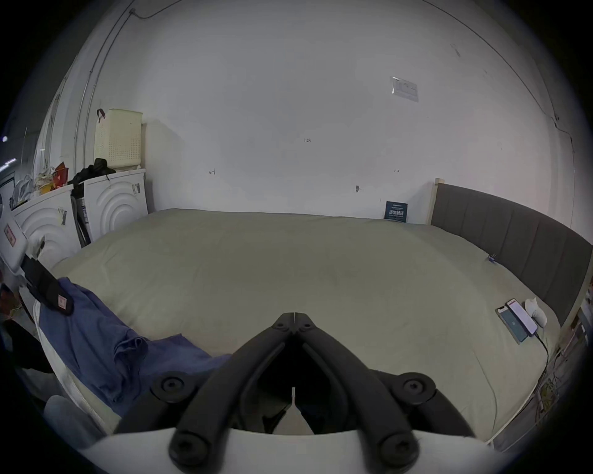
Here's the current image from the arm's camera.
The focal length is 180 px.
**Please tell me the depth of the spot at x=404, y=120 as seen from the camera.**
The camera is 869 millimeters from the spot at x=404, y=120.

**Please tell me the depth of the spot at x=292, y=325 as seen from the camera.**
The camera is 88 millimeters from the spot at x=292, y=325.

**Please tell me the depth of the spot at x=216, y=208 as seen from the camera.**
The camera is 1156 millimeters from the spot at x=216, y=208.

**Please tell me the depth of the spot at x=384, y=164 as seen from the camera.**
The camera is 996 millimeters from the spot at x=384, y=164.

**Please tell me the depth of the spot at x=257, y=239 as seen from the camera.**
The camera is 649 millimeters from the spot at x=257, y=239.

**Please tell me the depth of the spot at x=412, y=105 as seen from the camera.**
The camera is 815 millimeters from the spot at x=412, y=105.

